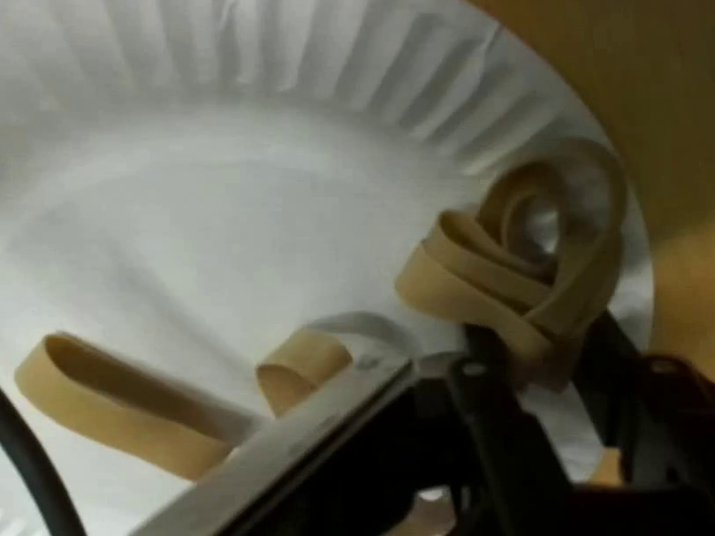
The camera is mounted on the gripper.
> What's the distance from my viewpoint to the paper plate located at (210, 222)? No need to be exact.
I'd say 16 cm.
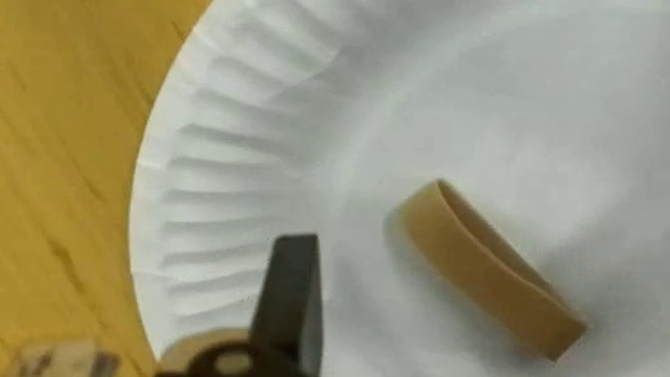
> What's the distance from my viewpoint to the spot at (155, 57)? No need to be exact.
I'd say 22 cm.
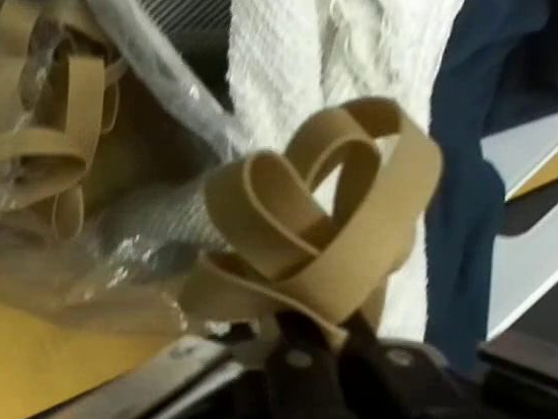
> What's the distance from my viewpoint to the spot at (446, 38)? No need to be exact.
I'd say 40 cm.
